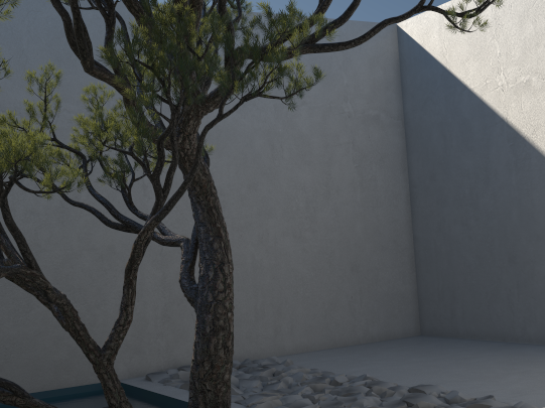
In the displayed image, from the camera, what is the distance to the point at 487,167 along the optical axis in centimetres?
684

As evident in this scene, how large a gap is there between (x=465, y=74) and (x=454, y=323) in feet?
6.72

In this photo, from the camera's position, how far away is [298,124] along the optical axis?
7304mm

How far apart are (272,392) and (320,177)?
258cm

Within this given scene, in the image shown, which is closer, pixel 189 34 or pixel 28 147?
pixel 28 147

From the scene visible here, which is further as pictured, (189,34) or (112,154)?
(112,154)

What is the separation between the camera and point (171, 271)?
22.0ft

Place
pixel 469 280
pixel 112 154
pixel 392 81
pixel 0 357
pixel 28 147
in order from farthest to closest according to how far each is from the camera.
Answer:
pixel 392 81
pixel 469 280
pixel 112 154
pixel 0 357
pixel 28 147

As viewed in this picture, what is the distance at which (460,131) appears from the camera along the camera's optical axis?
710 centimetres

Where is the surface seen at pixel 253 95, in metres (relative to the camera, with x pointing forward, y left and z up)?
(3.02, 0.06, 0.37)

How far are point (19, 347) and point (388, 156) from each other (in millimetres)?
3377

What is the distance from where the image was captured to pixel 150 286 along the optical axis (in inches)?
261

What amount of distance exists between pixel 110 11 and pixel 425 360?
3.62 m

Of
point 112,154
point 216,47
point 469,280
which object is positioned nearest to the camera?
point 216,47

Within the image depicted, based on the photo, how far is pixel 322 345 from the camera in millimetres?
7250

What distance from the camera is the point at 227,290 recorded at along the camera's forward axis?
3.64 m

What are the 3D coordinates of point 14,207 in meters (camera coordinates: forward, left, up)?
(6.25, 1.74, -0.02)

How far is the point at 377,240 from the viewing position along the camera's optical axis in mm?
7566

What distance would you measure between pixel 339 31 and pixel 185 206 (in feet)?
6.76

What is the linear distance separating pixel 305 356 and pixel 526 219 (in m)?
1.99

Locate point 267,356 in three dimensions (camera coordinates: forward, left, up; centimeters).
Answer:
(702, 4, -119)

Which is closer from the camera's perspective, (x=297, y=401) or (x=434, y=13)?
(x=297, y=401)

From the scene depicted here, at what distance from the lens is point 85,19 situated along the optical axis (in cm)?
657
